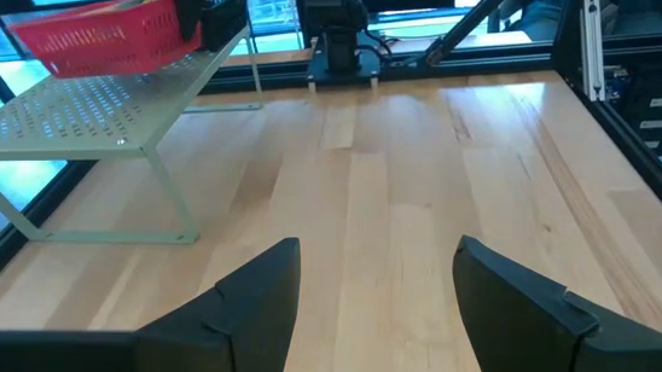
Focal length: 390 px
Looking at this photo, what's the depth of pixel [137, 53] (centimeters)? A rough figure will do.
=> Approx. 37 cm
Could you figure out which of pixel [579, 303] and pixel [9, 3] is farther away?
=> Pixel [9, 3]
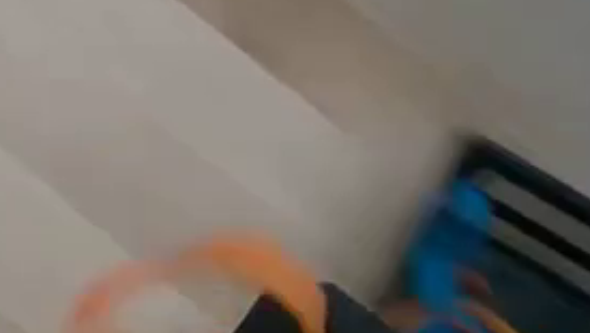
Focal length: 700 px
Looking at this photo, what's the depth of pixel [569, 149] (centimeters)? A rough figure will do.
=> Approx. 31 cm
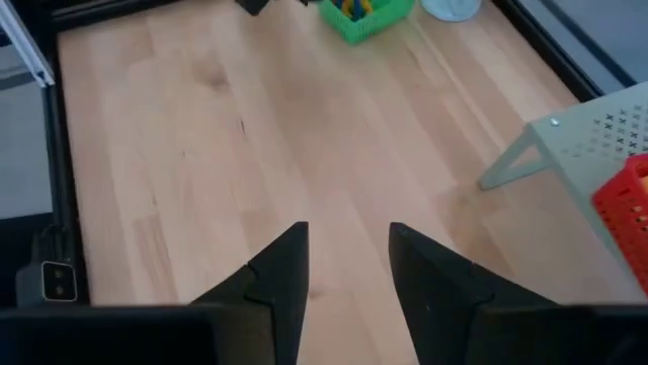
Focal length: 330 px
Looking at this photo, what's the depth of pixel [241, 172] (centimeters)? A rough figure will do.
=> Approx. 44 cm
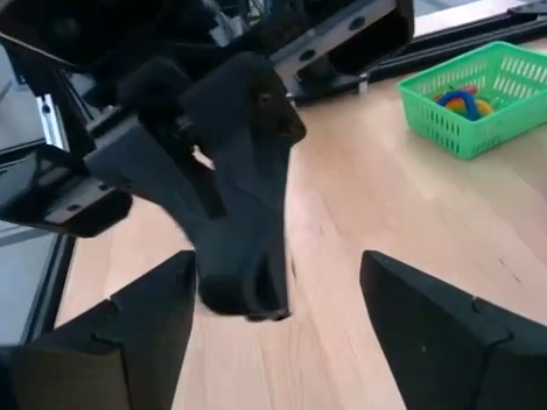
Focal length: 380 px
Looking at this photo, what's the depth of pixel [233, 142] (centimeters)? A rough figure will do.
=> Approx. 13 cm
